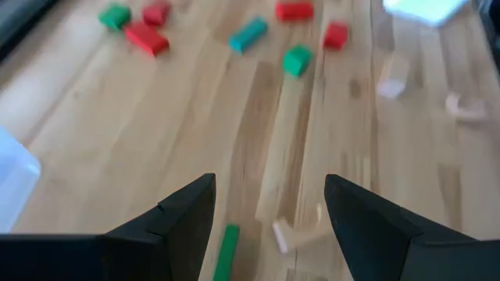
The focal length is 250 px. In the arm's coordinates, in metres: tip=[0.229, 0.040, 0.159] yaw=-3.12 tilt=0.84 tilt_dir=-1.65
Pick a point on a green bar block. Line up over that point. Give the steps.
Green bar block: pixel (231, 234)
Going straight down, the gripper lands at: (243, 240)
Offset right in the image ≈ -0.013 m
Offset up in the image ≈ 0.005 m
Image right, in the arm's axes = (cos(yaw), sin(yaw)) = (cos(-3.12), sin(-3.12)) = (-1.000, -0.022)
Image up, in the arm's axes = (-sin(yaw), cos(yaw)) = (0.022, -1.000)
Move = offset right × image right + offset up × image up = -0.013 × (-1.000, -0.022) + 0.005 × (0.022, -1.000) = (0.013, -0.005) m
New position = tip + move = (0.229, 0.040) + (0.013, -0.005) = (0.242, 0.035) m
Distance to move = √(0.013² + (-0.005)²) = 0.014 m
Lined up already (within 0.02 m)? 0.014 < 0.02, so yes
